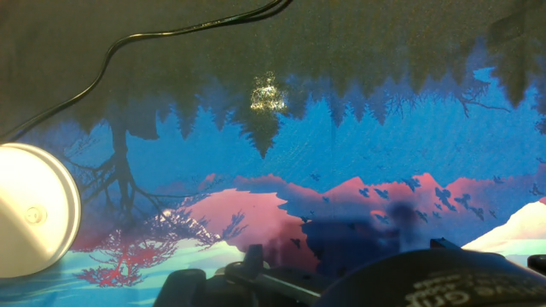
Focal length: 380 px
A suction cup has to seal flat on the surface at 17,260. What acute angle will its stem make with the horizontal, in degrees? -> Around 76 deg.
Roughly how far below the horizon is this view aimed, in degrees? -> Around 89 deg.
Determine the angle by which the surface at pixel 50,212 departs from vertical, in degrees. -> Around 74 deg.
